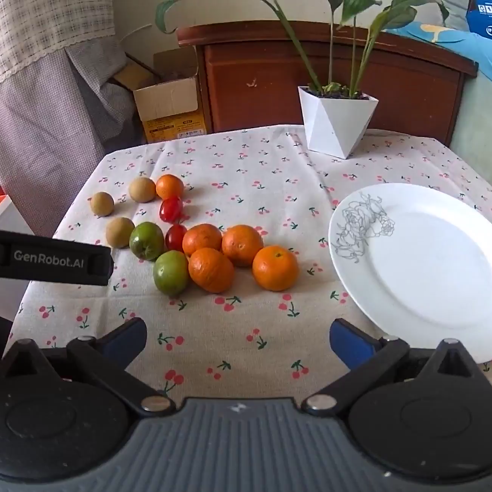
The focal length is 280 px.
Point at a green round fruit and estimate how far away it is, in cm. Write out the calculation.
Pixel: (171, 275)
Opposite edges: (169, 251), (172, 296)
Apparent span = sqrt((172 - 169)^2 + (296 - 251)^2) = 45 px
Actual span: about 3.3 cm
Depth = focal length * actual span / apparent span = 280 * 3.3 / 45 = 20.5 cm
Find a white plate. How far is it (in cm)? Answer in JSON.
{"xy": [427, 268], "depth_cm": 19.7}
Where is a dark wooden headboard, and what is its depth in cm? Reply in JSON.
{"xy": [251, 72], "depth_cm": 34.1}
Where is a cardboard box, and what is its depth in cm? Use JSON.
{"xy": [169, 108], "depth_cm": 48.5}
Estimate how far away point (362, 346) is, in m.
0.10
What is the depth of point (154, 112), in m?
0.49
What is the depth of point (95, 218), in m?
0.28
